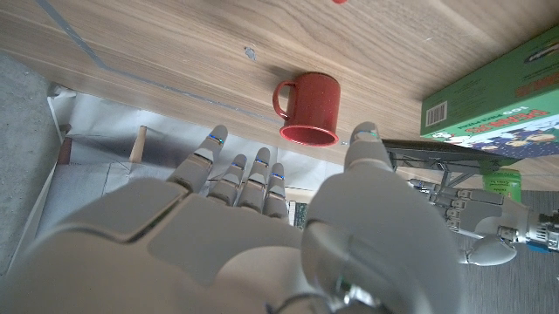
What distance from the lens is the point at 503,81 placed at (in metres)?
0.192

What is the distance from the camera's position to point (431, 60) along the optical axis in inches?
8.76

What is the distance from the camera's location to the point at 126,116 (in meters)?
0.631

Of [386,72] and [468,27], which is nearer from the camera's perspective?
[468,27]

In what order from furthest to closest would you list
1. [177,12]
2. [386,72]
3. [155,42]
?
[155,42]
[386,72]
[177,12]

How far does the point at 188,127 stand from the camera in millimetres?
687

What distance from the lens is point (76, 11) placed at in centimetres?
25.8

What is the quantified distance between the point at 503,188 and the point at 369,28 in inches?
23.10

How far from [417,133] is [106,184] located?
2.804 feet

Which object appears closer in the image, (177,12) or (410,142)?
(177,12)

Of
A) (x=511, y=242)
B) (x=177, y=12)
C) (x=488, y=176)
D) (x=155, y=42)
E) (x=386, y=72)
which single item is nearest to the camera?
(x=177, y=12)

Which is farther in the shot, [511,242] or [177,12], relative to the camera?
[511,242]

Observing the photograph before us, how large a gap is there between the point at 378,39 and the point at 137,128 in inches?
28.55

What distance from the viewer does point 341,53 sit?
0.238 meters

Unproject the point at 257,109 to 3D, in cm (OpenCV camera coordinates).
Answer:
(-5.6, -11.7, 45.3)

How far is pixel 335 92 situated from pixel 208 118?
0.428 metres

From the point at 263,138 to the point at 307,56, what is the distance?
1.450 ft

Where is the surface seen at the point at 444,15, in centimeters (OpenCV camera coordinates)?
(14.5, -12.2, 17.3)

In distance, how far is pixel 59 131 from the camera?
576mm

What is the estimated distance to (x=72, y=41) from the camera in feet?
1.081

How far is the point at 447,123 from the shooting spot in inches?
9.69

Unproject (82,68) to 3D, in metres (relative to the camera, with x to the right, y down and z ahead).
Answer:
(-0.433, -0.192, 0.423)

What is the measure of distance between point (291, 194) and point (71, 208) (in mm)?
675
